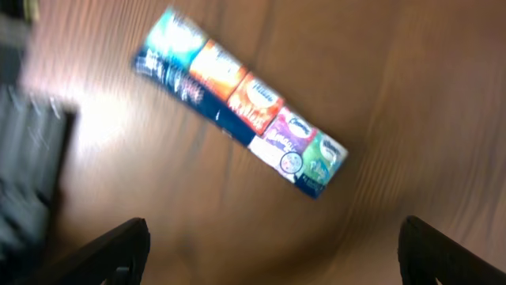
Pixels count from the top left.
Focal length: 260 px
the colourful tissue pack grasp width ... 7.0 centimeters.
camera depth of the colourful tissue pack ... 27.3 centimeters.
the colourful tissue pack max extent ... 26.4 centimeters.
